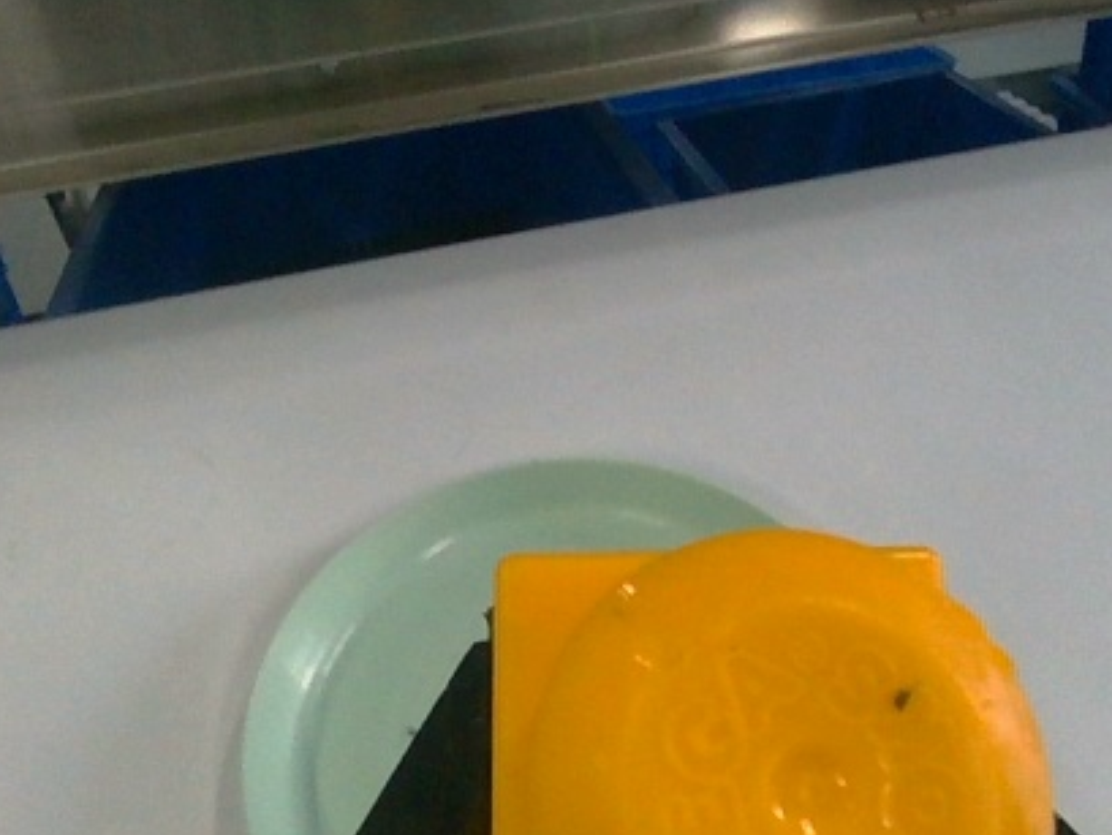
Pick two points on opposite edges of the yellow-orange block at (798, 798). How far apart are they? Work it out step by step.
Physical size ≈ 3.5 cm
Edges: (490, 798), (1053, 798)
Size in the image = 1053 - 490 = 563 px
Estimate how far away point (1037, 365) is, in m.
0.423
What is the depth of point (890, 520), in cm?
37.3
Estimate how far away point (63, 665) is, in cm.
34.9
